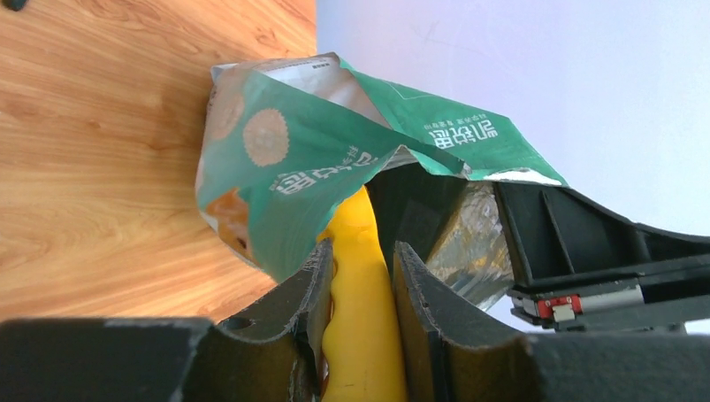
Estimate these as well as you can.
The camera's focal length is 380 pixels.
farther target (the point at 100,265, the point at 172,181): point at 172,181
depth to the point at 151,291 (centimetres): 36.6
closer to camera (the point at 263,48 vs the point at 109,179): point at 109,179
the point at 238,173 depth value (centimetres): 27.2
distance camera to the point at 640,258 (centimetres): 18.6
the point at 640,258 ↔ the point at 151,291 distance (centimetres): 38.6
